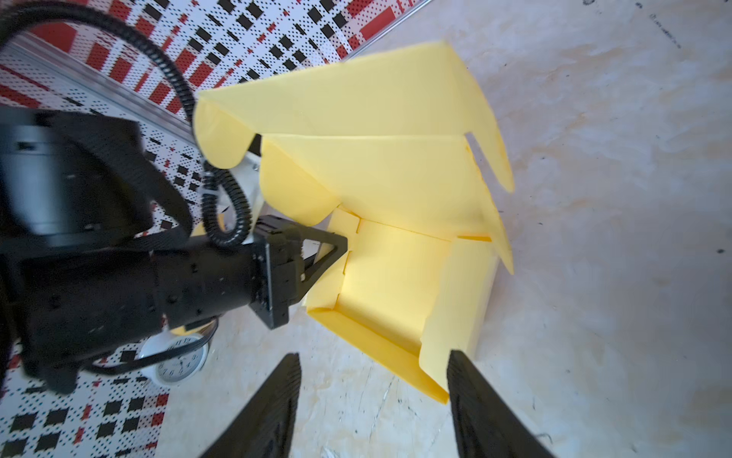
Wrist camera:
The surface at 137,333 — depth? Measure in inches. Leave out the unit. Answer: 5.8
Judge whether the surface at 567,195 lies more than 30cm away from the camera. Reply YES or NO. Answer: NO
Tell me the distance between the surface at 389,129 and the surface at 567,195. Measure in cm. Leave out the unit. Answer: 19.1
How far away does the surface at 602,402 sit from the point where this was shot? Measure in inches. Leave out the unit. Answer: 6.7
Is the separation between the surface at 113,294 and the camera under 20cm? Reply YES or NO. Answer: YES
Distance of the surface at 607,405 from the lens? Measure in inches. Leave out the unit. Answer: 6.6
